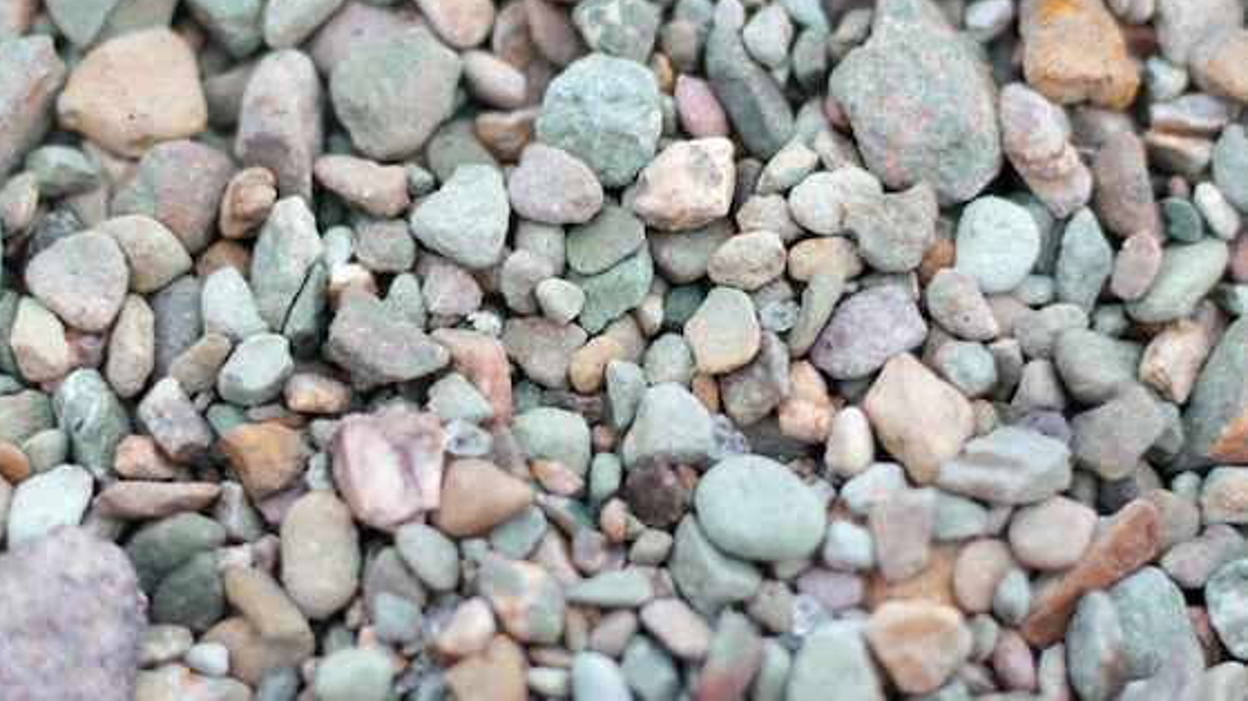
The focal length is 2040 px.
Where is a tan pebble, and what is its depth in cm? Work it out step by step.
Position in the image: (1095, 570)
Opposite edges: (1025, 637), (1155, 510)
Apparent size = √((1155 − 1025)² + (637 − 510)²) = 182 px
Real size ≈ 2.9 cm
Distance from the camera = focal length × real size / apparent size = 2040 × 2.9 / 182 = 32.5 cm
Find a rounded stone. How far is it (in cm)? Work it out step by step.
Position in the image: (760, 510)
Opposite edges: (697, 485), (822, 536)
Apparent size = √((822 − 697)² + (536 − 485)²) = 135 px
Real size ≈ 2.1 cm
Distance from the camera = focal length × real size / apparent size = 2040 × 2.1 / 135 = 31.7 cm
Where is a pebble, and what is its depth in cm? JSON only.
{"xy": [945, 110], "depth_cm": 35.9}
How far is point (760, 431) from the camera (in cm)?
34.7
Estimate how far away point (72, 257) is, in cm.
35.0
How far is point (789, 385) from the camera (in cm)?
34.5
